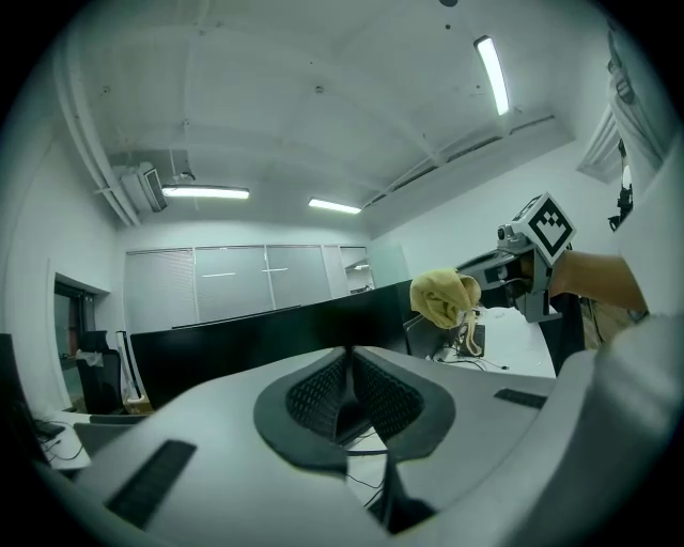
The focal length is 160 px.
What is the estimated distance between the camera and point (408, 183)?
3.532 meters

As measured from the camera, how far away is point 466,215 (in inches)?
104.96

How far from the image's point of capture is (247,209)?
266.3cm

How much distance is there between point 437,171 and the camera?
2.999m

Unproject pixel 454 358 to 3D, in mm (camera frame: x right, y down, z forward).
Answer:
(581, 466, 688)

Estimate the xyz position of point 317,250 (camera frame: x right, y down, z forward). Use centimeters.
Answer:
(-56.2, -42.2, 343.0)

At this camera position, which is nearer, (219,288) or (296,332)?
(296,332)

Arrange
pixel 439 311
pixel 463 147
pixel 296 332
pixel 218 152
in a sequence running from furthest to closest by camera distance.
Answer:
1. pixel 463 147
2. pixel 218 152
3. pixel 296 332
4. pixel 439 311

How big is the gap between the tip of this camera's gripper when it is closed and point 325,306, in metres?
0.245

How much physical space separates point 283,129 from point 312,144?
1.805 ft

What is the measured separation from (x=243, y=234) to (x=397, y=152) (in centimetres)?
330.5

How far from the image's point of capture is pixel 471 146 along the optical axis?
2.333m

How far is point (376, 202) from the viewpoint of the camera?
4293mm

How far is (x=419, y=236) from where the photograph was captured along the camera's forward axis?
3.470 meters

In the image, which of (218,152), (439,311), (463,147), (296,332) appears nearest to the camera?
(439,311)

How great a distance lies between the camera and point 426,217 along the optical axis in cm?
330.8

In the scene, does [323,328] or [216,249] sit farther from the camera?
[216,249]

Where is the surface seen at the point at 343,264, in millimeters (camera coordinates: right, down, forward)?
(-10, -133, 3772)

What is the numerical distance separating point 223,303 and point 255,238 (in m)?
1.246

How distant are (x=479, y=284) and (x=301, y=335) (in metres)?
0.314

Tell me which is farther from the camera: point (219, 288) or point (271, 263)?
point (271, 263)

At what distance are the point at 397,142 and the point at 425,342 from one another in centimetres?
327.0

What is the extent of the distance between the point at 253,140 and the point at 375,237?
3551 mm

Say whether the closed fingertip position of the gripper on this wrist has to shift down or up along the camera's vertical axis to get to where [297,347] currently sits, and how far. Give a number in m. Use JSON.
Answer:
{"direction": "down", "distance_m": 0.101}

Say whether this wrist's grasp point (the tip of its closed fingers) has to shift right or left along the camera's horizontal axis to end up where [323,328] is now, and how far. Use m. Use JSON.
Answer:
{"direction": "left", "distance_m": 0.053}

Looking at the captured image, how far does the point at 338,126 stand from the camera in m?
2.014

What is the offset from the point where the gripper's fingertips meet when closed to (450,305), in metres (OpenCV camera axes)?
(0.152, -0.001, 0.105)
